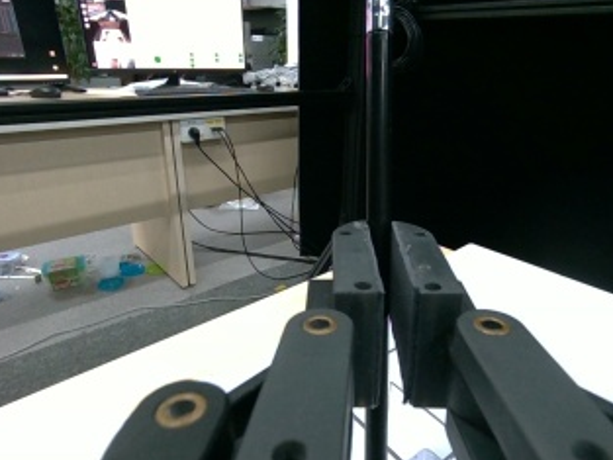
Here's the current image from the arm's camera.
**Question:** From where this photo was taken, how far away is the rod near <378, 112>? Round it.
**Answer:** approximately 4 in

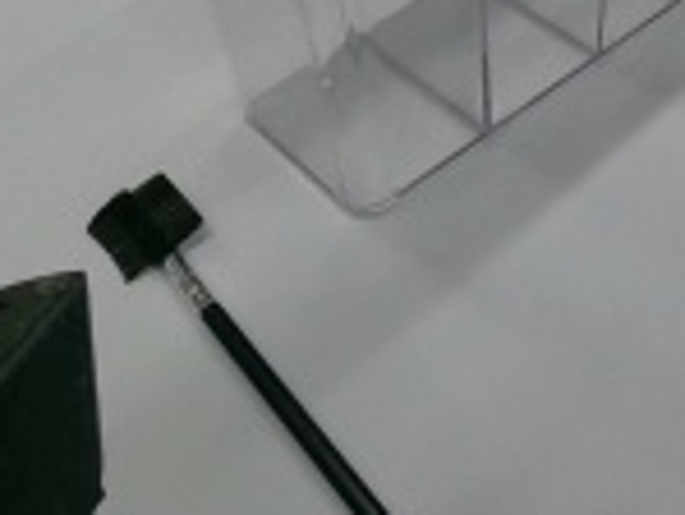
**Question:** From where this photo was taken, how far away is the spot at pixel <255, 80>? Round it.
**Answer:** approximately 10 in

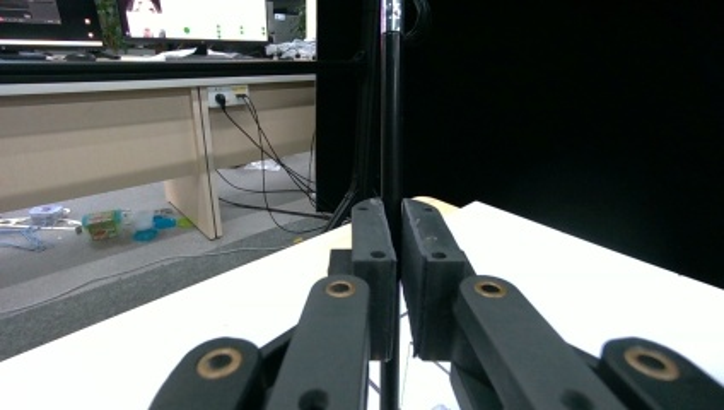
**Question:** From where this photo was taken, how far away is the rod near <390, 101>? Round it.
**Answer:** approximately 4 in

